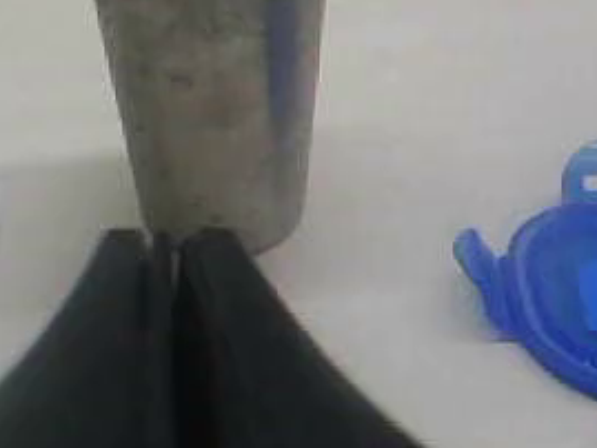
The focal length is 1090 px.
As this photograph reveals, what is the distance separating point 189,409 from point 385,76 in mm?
391

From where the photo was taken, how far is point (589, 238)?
400mm

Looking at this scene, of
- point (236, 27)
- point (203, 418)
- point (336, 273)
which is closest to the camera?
point (203, 418)

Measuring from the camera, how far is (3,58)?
494 mm

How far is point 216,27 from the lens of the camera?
31.6 cm

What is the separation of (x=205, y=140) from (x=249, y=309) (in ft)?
0.840

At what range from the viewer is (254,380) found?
86 mm

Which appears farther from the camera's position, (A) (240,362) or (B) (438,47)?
(B) (438,47)

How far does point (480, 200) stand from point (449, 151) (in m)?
0.030

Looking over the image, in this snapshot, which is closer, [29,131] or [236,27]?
[236,27]

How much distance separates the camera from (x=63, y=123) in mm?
456

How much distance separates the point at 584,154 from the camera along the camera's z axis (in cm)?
43.5

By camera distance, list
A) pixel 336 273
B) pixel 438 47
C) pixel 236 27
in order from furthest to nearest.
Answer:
pixel 438 47
pixel 336 273
pixel 236 27

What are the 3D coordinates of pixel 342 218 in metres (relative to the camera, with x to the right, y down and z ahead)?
(0.016, -0.002, 0.410)

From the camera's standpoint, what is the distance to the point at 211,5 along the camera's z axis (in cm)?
31.0

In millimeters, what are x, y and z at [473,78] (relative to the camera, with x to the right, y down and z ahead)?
(75, -63, 476)

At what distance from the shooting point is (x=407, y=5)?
523 millimetres

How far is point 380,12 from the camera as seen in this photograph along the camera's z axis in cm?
52.0

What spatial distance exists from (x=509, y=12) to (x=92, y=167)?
214 mm

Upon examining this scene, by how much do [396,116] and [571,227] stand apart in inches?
3.49

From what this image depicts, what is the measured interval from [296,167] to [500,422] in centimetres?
10.6

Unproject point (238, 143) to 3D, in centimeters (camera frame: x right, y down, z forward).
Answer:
(-1.9, -2.6, 35.3)
